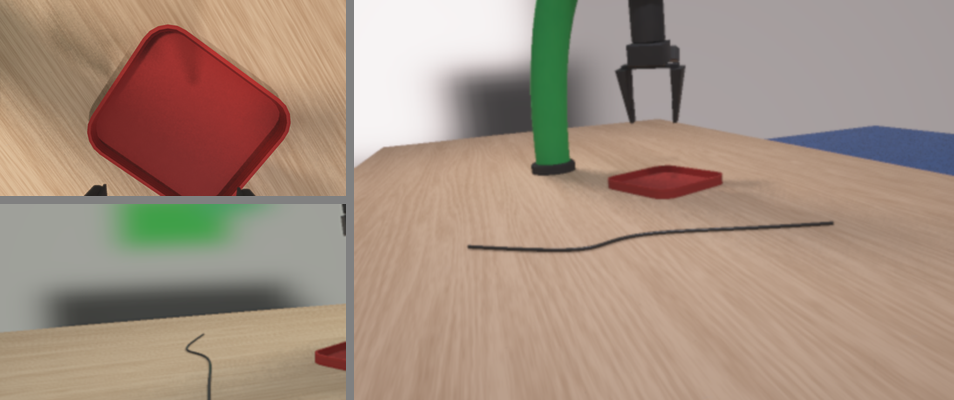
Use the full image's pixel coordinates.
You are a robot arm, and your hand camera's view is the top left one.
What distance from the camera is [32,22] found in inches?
7.73

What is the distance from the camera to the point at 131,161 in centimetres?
20.9

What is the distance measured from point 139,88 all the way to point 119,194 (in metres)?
0.121

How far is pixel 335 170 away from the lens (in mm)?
204

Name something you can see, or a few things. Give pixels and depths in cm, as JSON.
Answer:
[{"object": "tray", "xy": [186, 118], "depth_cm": 20.0}]

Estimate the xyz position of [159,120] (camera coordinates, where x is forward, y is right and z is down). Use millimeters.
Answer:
(202, -14, 24)

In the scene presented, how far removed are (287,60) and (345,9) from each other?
0.220 feet

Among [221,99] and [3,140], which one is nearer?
[221,99]

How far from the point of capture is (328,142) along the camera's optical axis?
7.88 inches

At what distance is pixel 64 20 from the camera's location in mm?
195

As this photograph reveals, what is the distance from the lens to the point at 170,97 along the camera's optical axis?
0.648 feet

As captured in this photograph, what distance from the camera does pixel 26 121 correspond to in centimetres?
21.1

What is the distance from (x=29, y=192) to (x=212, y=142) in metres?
0.213

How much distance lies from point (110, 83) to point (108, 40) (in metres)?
0.042

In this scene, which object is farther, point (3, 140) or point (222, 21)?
point (3, 140)

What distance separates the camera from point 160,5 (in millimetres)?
189

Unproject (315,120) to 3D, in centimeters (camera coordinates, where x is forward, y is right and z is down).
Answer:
(19.7, 14.2, 2.2)
